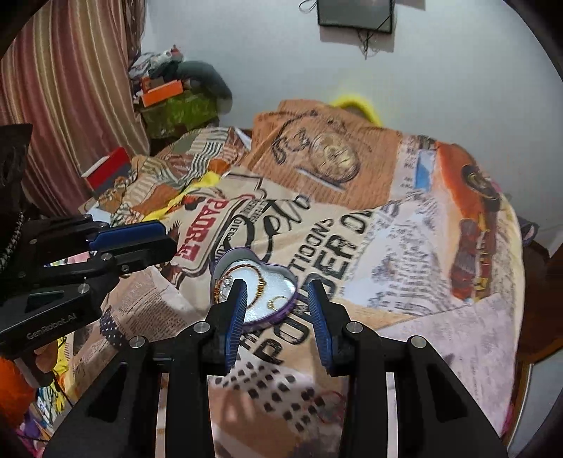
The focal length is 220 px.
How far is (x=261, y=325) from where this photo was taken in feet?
0.725

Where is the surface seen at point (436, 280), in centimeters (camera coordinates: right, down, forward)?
(21.2, 6.2, 22.1)

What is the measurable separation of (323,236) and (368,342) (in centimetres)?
23.5

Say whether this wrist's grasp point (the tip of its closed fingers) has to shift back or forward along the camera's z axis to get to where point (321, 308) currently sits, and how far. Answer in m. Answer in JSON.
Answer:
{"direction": "back", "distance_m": 0.038}

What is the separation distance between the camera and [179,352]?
0.202 ft

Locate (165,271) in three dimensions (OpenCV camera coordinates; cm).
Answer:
(-15.5, 5.6, 28.0)

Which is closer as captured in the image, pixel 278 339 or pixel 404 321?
pixel 404 321

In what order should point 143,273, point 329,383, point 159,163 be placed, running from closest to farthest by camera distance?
point 329,383, point 143,273, point 159,163

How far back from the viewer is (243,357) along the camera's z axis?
0.207 meters

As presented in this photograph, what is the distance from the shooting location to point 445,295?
0.673 feet

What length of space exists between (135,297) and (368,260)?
0.327 meters

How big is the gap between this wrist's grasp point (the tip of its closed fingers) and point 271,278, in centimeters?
12.1

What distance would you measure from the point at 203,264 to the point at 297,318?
0.478 ft

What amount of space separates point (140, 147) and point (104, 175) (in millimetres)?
705

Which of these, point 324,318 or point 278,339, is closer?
point 324,318

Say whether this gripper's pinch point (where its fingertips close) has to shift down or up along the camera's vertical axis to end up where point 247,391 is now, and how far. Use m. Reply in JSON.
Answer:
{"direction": "down", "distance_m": 0.104}

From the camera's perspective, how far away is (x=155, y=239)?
0.396 ft

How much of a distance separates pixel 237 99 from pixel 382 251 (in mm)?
1578

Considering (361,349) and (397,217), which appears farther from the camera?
(397,217)

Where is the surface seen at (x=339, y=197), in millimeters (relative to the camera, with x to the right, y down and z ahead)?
(142, -77, 455)

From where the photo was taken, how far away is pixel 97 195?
2.721 feet

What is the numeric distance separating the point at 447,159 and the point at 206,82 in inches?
58.24

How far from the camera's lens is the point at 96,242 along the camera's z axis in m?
0.110

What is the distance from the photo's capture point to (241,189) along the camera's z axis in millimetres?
484

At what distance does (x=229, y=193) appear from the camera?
0.472 metres

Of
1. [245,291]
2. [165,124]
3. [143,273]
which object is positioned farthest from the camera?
[165,124]

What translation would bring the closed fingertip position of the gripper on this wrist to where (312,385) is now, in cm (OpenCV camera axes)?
(3.3, 9.7, 2.5)
